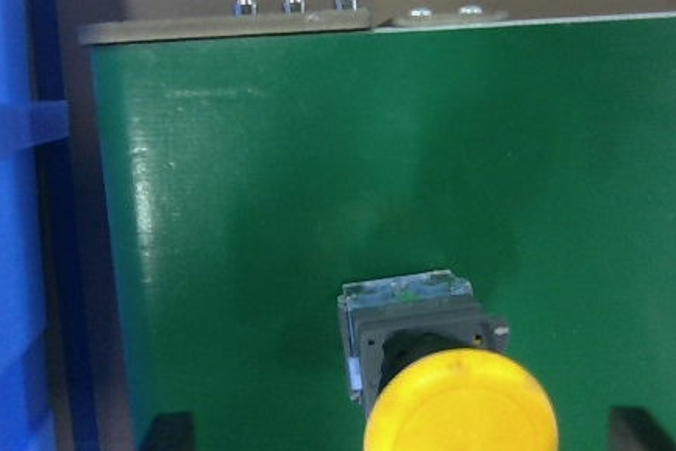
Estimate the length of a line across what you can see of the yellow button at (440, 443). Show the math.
Real size: about 4.0 cm
Endpoints: (364, 443), (556, 443)
Size in the image = 556 - 364 = 192 px
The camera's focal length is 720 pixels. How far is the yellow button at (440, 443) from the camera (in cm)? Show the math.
Depth = focal length * real size / size in the image = 720 * 4.0 / 192 = 15.0 cm
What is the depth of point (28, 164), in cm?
25.4
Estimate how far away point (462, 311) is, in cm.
19.0
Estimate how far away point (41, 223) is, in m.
0.266
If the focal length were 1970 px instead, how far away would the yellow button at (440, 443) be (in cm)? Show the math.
Depth = focal length * real size / size in the image = 1970 * 4.0 / 192 = 41.0 cm
